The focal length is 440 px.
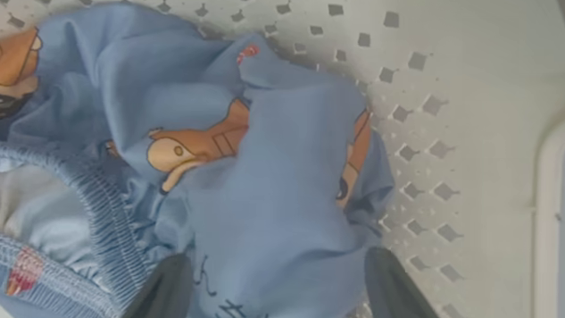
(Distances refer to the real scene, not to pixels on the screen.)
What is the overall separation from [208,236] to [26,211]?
0.261 ft

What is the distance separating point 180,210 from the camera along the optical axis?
131 mm

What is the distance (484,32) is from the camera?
0.328 ft

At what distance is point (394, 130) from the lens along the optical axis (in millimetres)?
133

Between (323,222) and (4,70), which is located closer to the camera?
(323,222)

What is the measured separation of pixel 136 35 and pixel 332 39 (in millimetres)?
64

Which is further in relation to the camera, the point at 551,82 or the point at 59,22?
the point at 59,22

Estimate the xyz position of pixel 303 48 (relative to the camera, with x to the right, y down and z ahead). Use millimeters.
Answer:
(7, -36, 145)

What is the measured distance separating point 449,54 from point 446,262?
2.37 inches

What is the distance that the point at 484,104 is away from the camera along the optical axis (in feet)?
0.353

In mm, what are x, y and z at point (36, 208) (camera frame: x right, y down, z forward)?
(-87, 18, 153)

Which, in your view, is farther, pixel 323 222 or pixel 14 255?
pixel 14 255

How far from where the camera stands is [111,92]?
14.2cm

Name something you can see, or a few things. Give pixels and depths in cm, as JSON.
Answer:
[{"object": "blue clothes", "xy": [255, 230], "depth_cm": 11.3}]

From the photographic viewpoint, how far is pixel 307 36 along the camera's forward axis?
0.462 ft

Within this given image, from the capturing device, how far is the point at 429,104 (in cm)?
12.0

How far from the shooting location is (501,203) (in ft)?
0.361

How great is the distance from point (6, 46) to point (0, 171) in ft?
0.140
